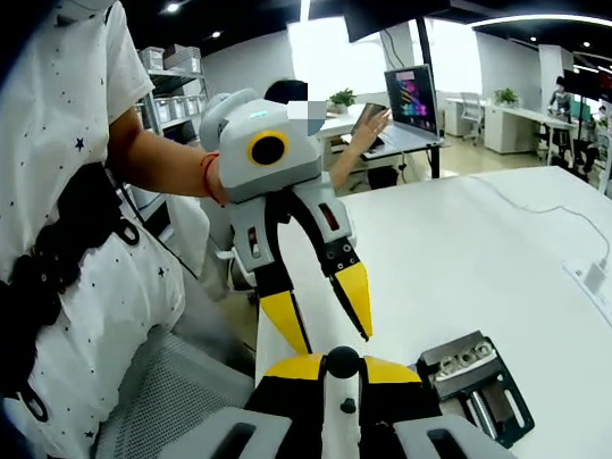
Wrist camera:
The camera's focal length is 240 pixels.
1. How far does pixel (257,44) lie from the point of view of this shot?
About 317.2 cm.
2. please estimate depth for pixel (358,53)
About 324.0 cm.
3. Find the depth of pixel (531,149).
About 229.9 cm.
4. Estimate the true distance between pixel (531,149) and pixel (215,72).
About 537.4 cm.
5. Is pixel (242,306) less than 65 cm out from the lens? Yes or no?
No.
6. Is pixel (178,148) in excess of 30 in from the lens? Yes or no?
No.
